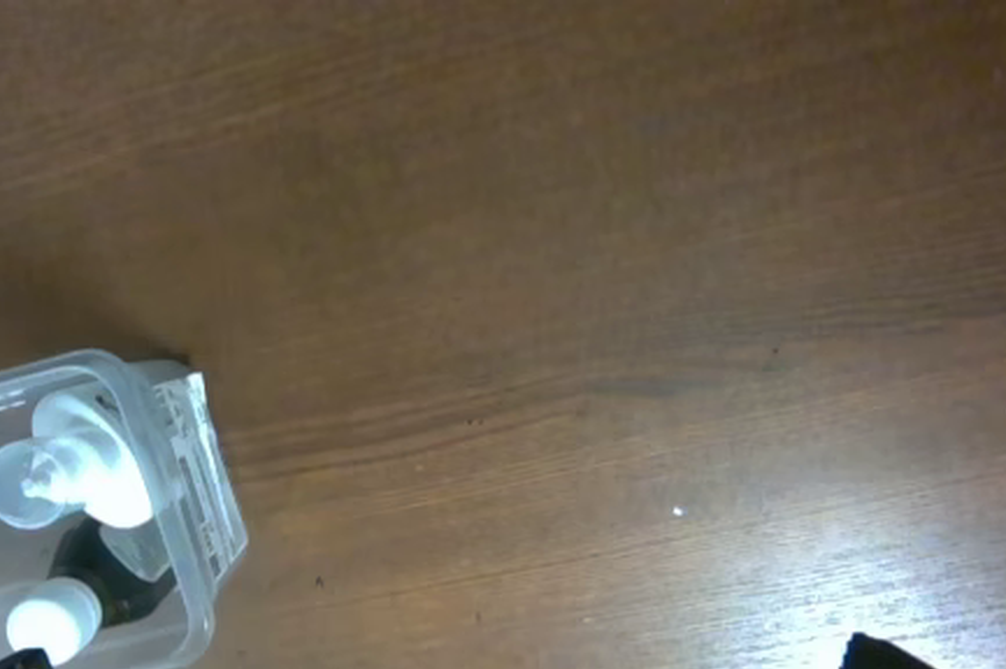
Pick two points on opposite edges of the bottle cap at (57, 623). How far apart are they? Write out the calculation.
Real size ~ 2.9 cm
Edge pixels: (30, 595), (82, 648)
Size in the image = sqrt((82 - 30)**2 + (648 - 595)**2) = 74 px
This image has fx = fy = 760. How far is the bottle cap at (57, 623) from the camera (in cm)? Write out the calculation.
Distance = focal length * real size / size in the image = 760 * 2.9 / 74 = 29.8 cm
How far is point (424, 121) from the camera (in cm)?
36.0
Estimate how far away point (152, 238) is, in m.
0.378
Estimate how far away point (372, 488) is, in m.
0.390
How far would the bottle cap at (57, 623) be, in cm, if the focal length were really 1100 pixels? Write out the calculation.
Distance = focal length * real size / size in the image = 1100 * 2.9 / 74 = 43.1 cm
